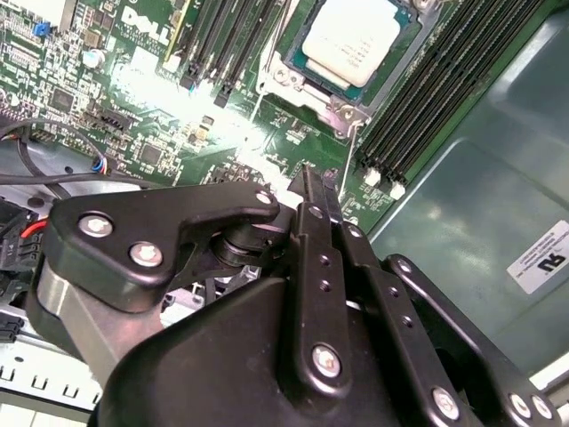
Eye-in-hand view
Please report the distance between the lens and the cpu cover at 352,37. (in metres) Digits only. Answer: 0.189
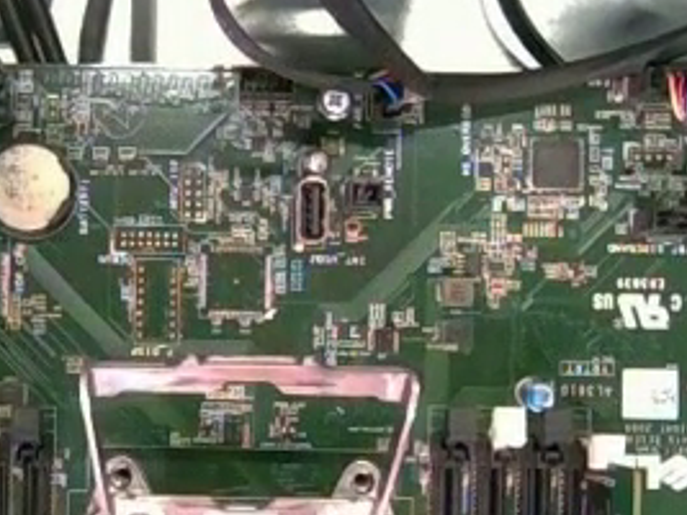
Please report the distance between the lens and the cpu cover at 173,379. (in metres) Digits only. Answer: 0.228
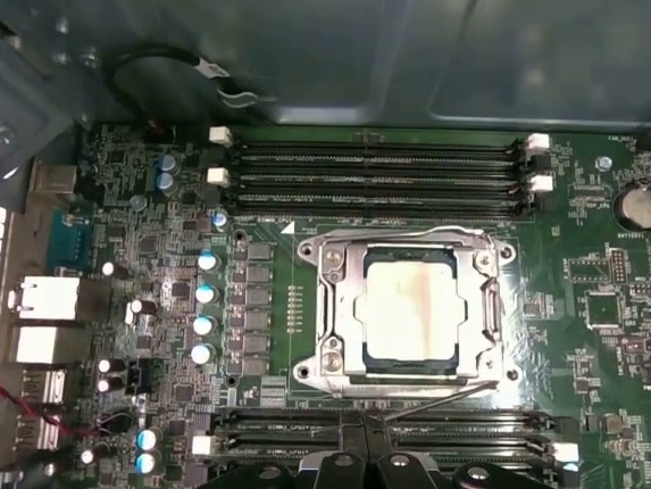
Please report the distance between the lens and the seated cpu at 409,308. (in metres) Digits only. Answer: 0.198
